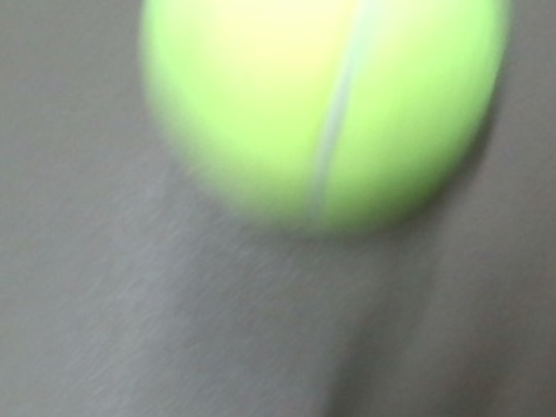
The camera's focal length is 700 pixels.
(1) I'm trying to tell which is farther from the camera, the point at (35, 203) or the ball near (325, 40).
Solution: The point at (35, 203) is the more distant one.
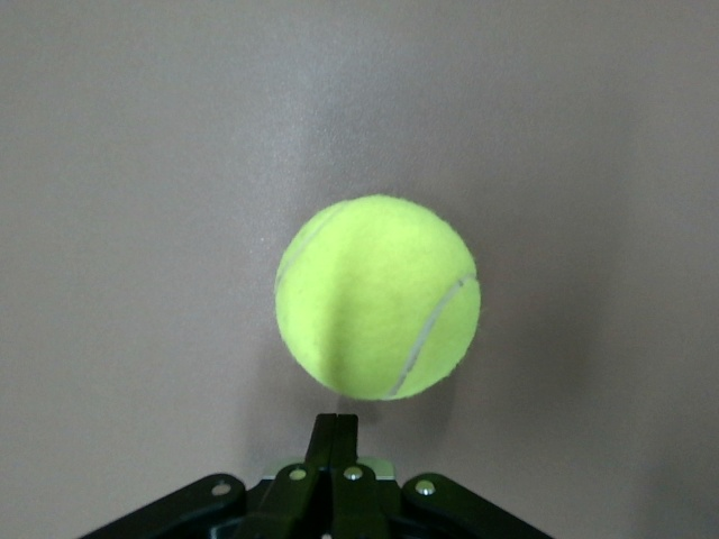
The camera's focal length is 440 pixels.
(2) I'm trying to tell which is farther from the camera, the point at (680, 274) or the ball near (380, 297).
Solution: The point at (680, 274) is the more distant one.
